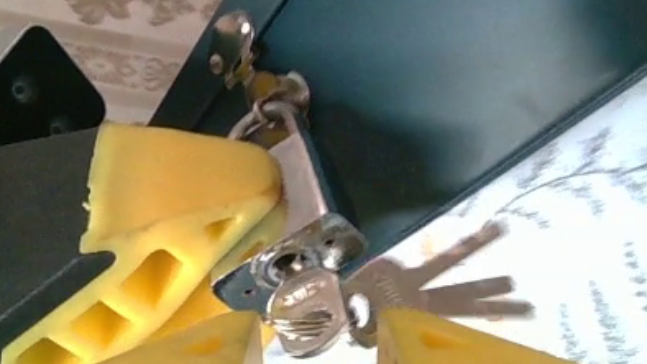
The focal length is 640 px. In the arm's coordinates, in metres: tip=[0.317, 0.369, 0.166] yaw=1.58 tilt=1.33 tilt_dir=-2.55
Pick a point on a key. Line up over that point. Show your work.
Key: pixel (304, 313)
Spot straight below the gripper: right of the image
Offset right in the image ~ -0.024 m
Offset up in the image ~ 0.008 m
Image right, in the arm's axes = (cos(yaw), sin(yaw)) = (cos(1.58), sin(1.58)) = (-0.009, 1.000)
Image up, in the arm's axes = (-sin(yaw), cos(yaw)) = (-1.000, -0.009)
Move = offset right * image right + offset up * image up = -0.024 * (-0.009, 1.000) + 0.008 * (-1.000, -0.009) = (-0.008, -0.024) m
Target = tip + move = (0.317, 0.369) + (-0.008, -0.024) = (0.309, 0.345) m
Distance to move = sqrt((-0.008)**2 + (-0.024)**2) = 0.025 m
Lined up before the move (within 0.02 m)? 0.025 >= 0.02, so no
